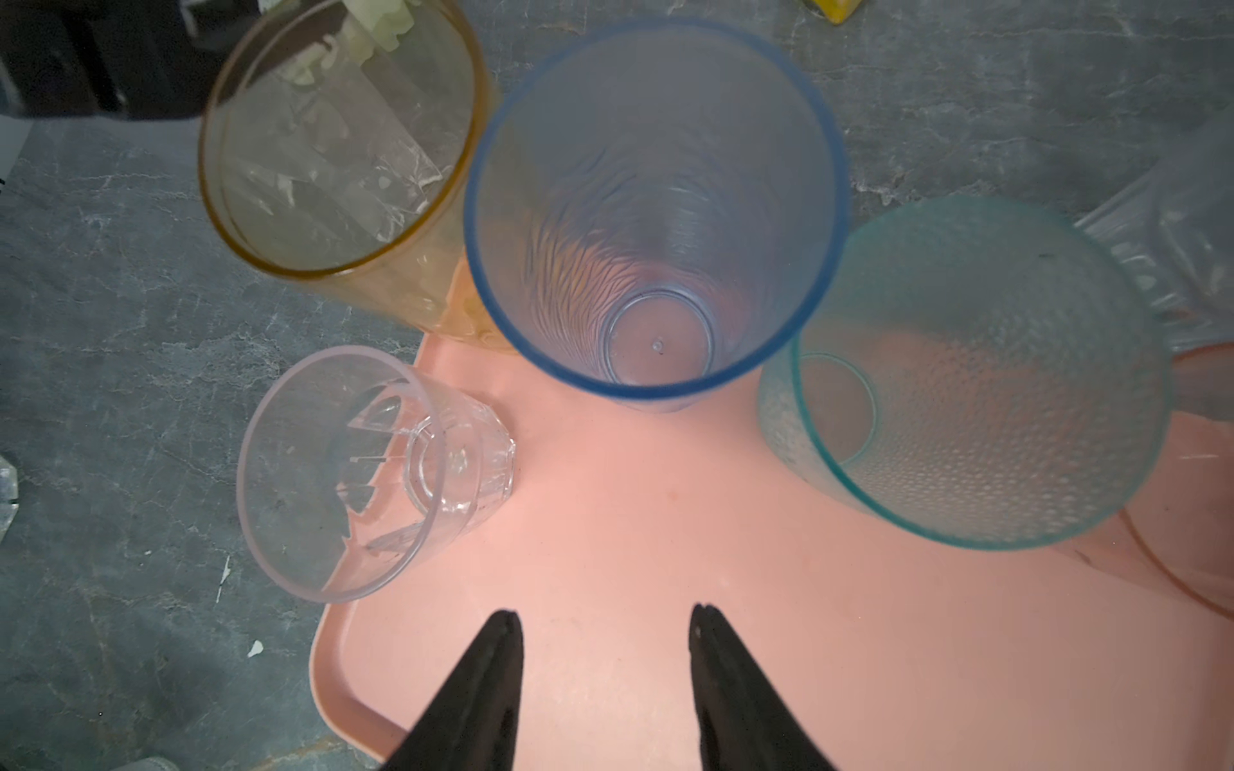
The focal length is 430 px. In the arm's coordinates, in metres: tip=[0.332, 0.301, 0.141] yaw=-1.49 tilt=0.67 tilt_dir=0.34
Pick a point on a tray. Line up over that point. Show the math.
Tray: at (668, 568)
Going straight down, the gripper lands at: (648, 536)
Gap right in the picture ≈ 0.010 m
Gap up in the picture ≈ -0.015 m
Picture right, in the arm's axes = (cos(yaw), sin(yaw)) = (cos(-1.49), sin(-1.49)) = (0.081, -0.997)
Picture up, in the arm's axes = (-sin(yaw), cos(yaw)) = (0.997, 0.081)
Move = gap right * picture right + gap up * picture up = 0.010 * (0.081, -0.997) + (-0.015) * (0.997, 0.081) = (-0.014, -0.011) m
Target = tip + move = (0.332, 0.301) + (-0.014, -0.011) = (0.318, 0.290) m
Length of the move = sqrt((-0.014)^2 + (-0.011)^2) = 0.018 m
Lined up before moving (within 0.02 m)? 0.018 < 0.02, so yes
